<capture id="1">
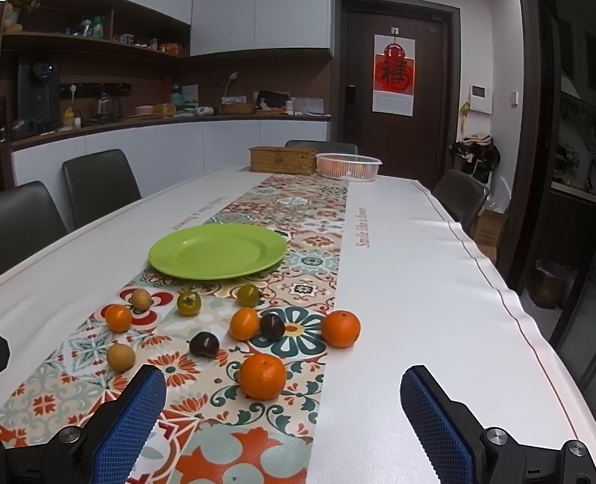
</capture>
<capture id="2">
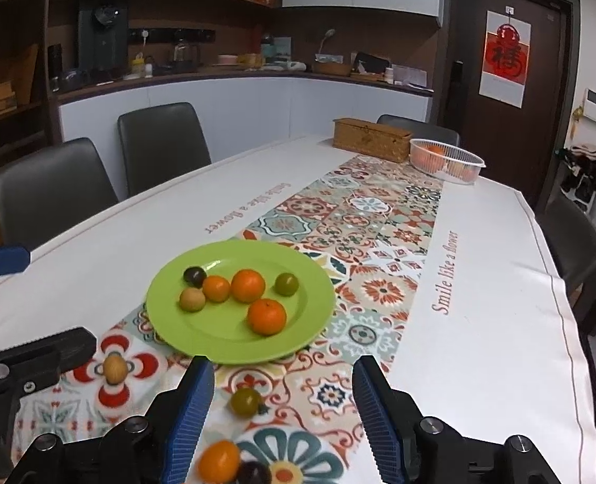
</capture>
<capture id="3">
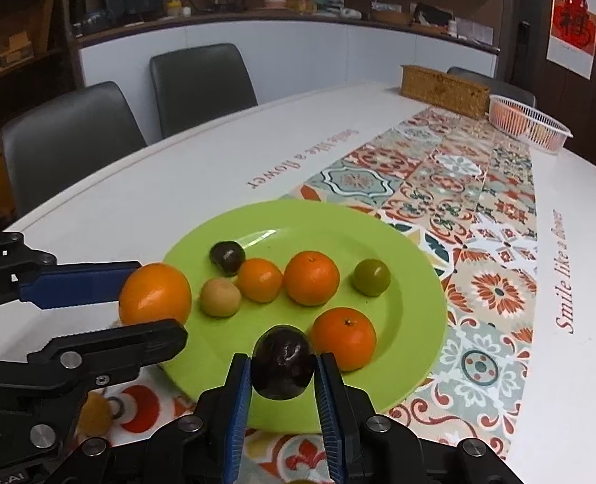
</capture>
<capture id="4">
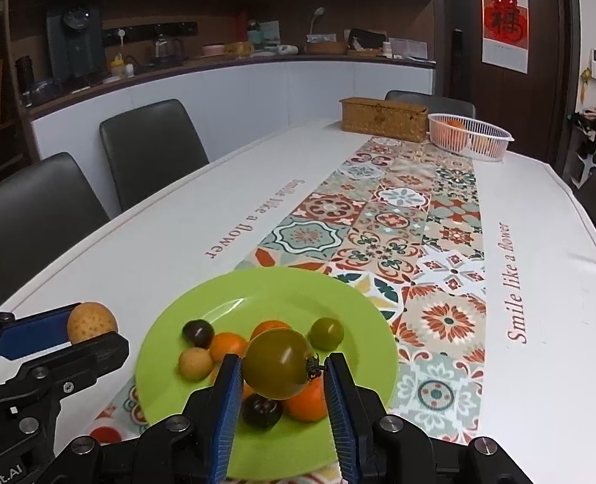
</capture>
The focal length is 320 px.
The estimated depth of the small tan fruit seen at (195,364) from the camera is 23 cm.
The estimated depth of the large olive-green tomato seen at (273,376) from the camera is 11 cm.
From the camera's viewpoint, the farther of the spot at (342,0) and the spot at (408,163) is the spot at (342,0).
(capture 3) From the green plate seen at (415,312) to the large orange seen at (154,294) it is 17 cm.
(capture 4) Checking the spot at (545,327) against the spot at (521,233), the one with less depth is the spot at (545,327).
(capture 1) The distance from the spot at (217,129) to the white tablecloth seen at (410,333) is 217 cm.
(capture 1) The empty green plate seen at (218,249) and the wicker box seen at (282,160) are 80 cm apart.
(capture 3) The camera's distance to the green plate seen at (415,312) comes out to 22 cm.
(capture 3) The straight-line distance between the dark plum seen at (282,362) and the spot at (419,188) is 35 cm.
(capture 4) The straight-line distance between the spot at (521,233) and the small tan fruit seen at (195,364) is 51 cm.
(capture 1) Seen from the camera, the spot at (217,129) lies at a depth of 219 cm.
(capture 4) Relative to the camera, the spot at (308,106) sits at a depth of 191 cm.
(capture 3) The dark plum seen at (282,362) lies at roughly 11 cm from the camera.
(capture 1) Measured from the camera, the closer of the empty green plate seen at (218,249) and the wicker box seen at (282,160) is the empty green plate.
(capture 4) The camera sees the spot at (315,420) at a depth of 20 cm.
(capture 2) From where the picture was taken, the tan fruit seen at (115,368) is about 25 cm away.
